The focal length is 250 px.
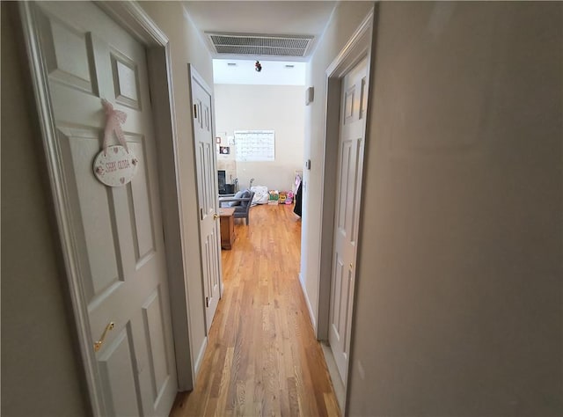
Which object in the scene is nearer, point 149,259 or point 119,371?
point 119,371

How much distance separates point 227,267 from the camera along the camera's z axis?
3.31 meters

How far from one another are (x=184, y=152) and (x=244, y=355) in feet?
5.08

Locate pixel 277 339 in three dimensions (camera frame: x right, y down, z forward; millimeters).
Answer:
(-33, 1090, 2092)

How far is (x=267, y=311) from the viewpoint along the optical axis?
2428mm

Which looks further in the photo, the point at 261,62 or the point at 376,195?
the point at 261,62

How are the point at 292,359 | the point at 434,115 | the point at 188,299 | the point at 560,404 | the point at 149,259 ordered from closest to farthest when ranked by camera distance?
the point at 560,404 → the point at 434,115 → the point at 149,259 → the point at 188,299 → the point at 292,359

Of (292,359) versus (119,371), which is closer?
(119,371)

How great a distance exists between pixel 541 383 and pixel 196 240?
1.66m

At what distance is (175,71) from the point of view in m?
1.33

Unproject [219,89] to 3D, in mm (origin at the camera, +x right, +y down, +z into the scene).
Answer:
(-1604, -3083, 6484)

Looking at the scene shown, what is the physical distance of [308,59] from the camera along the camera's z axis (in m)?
2.38

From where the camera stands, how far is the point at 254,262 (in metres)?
3.47

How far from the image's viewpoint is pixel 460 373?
0.58 meters

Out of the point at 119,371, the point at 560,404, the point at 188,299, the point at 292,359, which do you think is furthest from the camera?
the point at 292,359

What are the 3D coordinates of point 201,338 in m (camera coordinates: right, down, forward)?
(-0.60, 0.98, 1.88)

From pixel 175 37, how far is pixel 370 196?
130cm

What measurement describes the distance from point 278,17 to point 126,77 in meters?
1.08

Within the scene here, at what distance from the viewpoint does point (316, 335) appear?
6.84 feet

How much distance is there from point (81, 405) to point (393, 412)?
100cm

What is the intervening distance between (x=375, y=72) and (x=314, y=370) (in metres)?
1.89

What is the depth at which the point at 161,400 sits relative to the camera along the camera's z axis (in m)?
1.37

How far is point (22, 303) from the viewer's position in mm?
539
